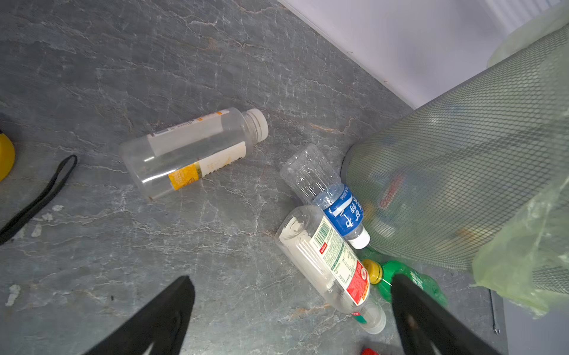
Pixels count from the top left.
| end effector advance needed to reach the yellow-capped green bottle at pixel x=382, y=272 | 15.3 cm |
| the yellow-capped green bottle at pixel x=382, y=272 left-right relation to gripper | Right |
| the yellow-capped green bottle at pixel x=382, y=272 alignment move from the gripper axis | Right: 15.0 cm, down: 18.3 cm |
